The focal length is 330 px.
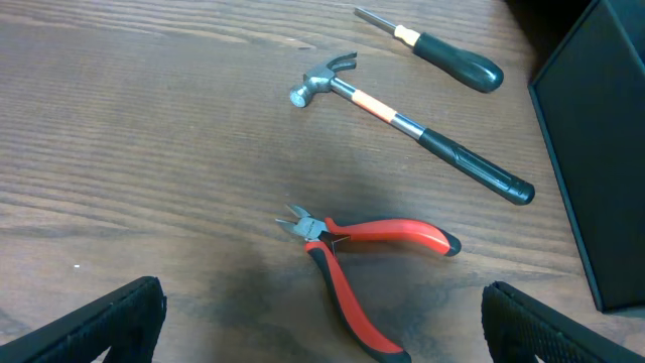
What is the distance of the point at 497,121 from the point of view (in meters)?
0.25

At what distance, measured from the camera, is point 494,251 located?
0.20m

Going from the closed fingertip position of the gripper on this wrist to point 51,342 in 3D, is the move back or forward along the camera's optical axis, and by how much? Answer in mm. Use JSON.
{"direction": "back", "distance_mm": 36}

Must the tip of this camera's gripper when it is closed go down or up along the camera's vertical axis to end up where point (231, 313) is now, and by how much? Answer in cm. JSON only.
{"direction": "down", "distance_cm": 3.8}

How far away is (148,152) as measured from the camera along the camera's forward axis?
0.23m

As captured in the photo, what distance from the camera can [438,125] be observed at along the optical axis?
9.75 inches

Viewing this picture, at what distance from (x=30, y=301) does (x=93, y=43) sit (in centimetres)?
21.8

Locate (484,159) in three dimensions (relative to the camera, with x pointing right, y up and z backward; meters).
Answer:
(0.108, 0.015, -0.223)

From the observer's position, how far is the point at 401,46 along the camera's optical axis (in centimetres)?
29.1

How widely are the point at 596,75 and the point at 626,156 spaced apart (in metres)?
0.06

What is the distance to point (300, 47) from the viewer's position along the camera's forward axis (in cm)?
28.7

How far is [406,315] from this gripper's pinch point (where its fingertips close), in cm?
10.5

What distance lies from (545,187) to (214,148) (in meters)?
0.23

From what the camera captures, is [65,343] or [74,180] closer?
[65,343]

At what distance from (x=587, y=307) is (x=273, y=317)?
0.585 feet

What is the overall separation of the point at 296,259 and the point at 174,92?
0.17 meters

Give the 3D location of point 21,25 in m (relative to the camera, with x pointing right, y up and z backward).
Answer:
(-0.274, 0.141, -0.293)

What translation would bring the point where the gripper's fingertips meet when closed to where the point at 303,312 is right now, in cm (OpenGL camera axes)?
(-1.1, -3.8, -8.5)

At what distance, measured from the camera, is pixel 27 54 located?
0.904 ft

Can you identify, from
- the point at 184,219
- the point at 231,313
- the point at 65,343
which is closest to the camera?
the point at 65,343

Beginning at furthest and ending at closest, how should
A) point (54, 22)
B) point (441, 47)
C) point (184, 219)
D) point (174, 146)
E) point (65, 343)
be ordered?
point (54, 22) → point (441, 47) → point (174, 146) → point (184, 219) → point (65, 343)

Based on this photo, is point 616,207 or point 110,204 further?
point 110,204

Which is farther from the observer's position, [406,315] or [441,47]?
[441,47]

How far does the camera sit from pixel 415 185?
22.2 centimetres

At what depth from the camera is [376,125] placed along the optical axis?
246mm

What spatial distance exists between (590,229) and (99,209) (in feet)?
1.00

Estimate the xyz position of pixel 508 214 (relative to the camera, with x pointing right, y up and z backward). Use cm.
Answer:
(11.9, -2.1, -21.3)
